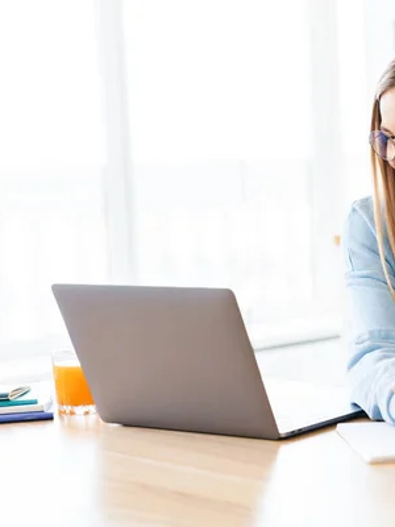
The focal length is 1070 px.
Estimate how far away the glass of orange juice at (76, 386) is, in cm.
168.7
